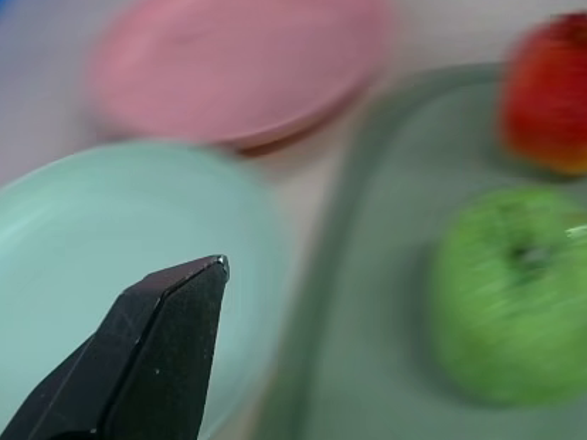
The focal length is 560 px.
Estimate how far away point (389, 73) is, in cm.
33.7
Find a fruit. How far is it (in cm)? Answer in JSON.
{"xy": [572, 88], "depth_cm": 23.2}
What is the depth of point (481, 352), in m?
0.173
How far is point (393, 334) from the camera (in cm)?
23.2
